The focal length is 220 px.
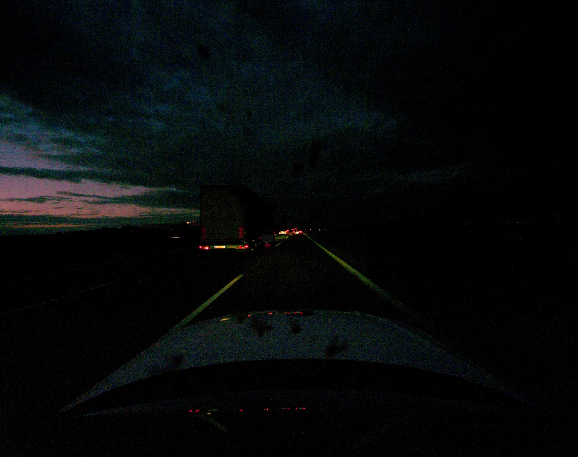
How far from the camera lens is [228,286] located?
18.9 ft

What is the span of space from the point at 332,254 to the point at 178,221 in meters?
8.30

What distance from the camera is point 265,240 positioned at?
21199mm

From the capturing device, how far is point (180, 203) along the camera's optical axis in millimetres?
10399

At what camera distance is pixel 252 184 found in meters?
10.5

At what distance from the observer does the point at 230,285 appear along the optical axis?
19.3 ft

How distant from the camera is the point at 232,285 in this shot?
19.4ft

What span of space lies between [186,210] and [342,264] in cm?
770

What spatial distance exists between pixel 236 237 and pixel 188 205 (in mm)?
2807

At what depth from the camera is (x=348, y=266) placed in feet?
27.5

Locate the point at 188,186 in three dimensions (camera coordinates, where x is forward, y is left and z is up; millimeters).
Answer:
(10525, 5104, 1959)

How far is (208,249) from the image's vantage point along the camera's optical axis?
34.8 ft

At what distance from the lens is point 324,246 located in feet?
58.8

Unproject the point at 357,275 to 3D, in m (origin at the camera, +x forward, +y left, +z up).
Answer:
(6.85, -2.05, -1.50)

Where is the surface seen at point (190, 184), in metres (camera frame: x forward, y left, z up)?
(10.42, 4.94, 2.04)
